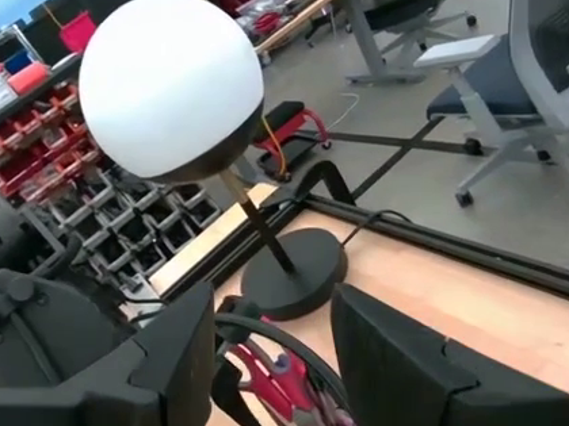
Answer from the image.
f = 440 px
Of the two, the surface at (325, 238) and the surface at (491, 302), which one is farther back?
the surface at (325, 238)

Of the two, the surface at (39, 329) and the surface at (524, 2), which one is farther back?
the surface at (524, 2)

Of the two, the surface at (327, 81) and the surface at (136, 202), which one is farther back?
the surface at (327, 81)

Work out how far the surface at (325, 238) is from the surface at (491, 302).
roughly 0.22 meters

